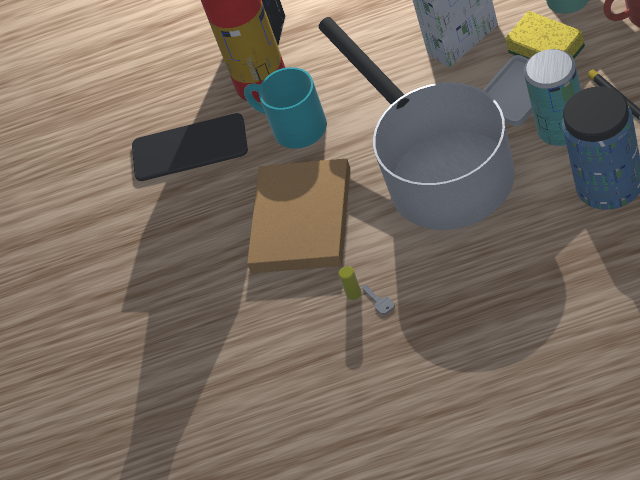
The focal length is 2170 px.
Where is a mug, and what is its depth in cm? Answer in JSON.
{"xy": [290, 107], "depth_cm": 285.1}
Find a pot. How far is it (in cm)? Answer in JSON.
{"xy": [436, 146], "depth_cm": 285.4}
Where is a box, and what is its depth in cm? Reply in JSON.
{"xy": [299, 216], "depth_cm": 281.0}
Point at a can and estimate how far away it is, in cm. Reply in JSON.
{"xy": [551, 91], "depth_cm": 272.3}
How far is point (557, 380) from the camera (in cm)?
258.9
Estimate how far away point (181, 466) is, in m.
2.64
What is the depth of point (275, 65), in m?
2.95
